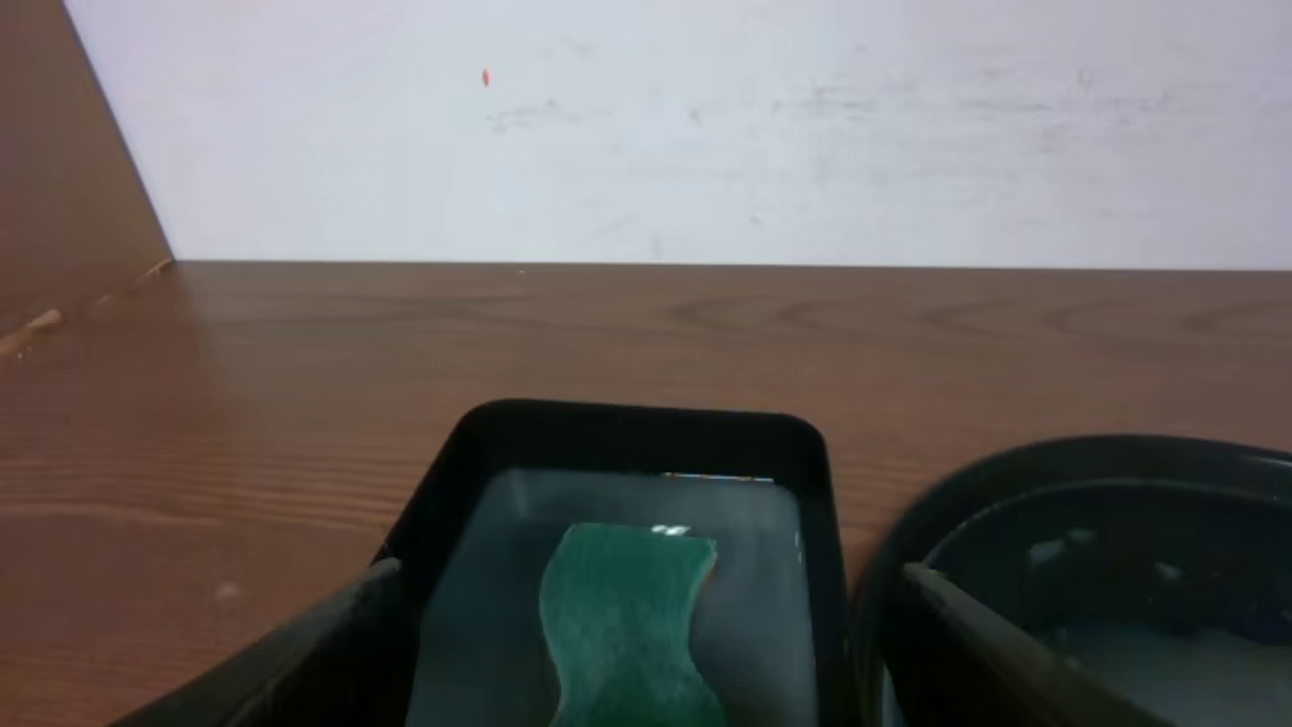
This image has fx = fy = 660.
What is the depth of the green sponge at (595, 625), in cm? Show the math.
Actual size ≈ 5.7 cm
Endpoints: (542, 625), (689, 625)
Size in pixels = 689 − 542 = 147 px
Depth = focal length × actual size ÷ size in pixels = 660 × 5.7 ÷ 147 = 25.6 cm
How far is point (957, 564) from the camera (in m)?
0.298
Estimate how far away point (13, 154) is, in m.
0.514
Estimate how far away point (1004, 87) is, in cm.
51.3
